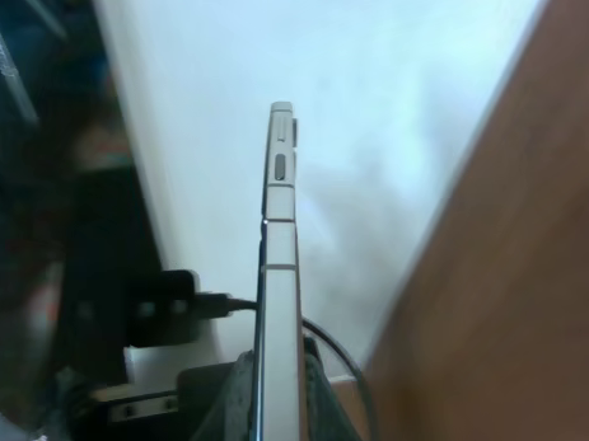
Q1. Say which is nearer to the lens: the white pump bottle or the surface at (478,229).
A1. Not in frame.

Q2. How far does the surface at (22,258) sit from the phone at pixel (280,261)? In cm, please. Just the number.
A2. 141.6

